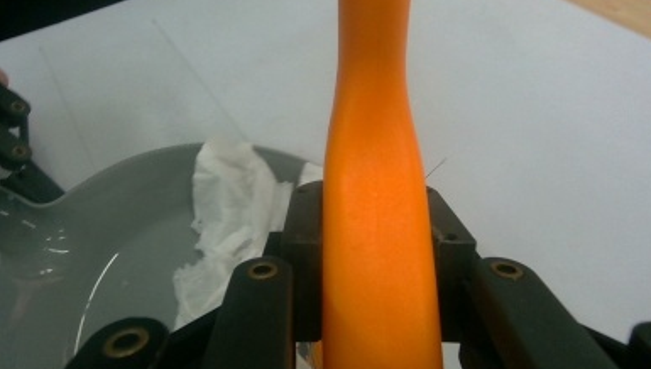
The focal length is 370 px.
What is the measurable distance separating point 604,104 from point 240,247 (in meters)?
0.259

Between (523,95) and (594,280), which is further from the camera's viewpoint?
(523,95)

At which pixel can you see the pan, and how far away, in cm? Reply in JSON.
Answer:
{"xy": [98, 242], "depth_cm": 20.6}

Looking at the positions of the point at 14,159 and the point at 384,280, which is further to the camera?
the point at 14,159

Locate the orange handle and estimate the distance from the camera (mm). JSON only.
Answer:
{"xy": [381, 198], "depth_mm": 80}

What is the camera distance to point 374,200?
0.262ft

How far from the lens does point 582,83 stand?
0.858 feet

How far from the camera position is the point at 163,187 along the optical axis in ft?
0.726

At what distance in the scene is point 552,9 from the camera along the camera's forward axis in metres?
0.311

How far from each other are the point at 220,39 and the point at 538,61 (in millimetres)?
254

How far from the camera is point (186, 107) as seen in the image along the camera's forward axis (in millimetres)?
270

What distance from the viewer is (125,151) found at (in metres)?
0.248

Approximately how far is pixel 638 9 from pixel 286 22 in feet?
0.980

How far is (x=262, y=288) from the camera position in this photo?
67 mm

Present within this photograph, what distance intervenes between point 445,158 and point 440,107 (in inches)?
1.74

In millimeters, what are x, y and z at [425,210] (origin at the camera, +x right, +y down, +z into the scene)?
(22, 6, 81)

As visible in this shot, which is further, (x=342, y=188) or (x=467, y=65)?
(x=467, y=65)

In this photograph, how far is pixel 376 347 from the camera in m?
0.066

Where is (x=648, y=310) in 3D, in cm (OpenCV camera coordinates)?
(15.5, 6.1, 17.3)
